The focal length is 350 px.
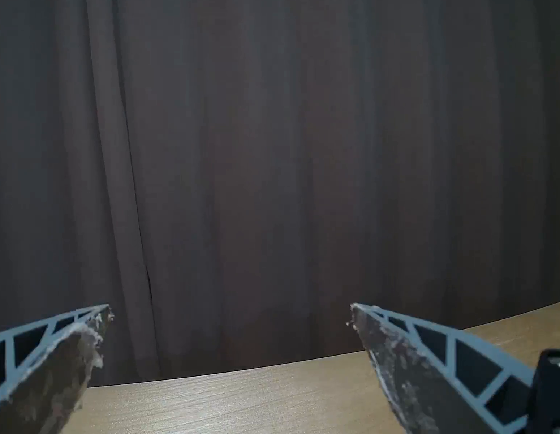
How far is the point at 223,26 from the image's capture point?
815 millimetres

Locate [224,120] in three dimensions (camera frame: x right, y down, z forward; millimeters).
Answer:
(-131, -238, 851)

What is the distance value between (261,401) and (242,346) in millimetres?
656

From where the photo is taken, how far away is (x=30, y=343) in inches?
2.97

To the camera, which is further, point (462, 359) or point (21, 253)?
point (21, 253)

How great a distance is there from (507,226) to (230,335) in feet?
2.85

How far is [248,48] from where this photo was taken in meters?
0.83

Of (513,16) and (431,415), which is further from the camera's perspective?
(513,16)

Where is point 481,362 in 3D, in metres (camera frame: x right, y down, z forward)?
(0.045, 0.032, 0.076)

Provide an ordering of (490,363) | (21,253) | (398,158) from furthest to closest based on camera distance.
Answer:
(398,158) > (21,253) > (490,363)

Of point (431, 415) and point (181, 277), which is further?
point (181, 277)

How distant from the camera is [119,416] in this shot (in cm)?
30.0

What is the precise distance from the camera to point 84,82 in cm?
75.0

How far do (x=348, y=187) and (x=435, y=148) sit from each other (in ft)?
0.87

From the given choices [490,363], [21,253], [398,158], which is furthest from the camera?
[398,158]

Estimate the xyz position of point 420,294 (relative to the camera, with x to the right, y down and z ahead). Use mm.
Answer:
(409, 224, 1029)

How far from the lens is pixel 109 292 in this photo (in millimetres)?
839

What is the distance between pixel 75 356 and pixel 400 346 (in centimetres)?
8.3

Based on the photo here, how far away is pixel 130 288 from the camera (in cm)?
84.4

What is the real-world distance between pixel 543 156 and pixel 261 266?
922 mm

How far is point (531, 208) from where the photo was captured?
1.06m

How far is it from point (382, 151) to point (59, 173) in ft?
2.68

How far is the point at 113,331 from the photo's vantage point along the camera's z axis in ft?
2.79
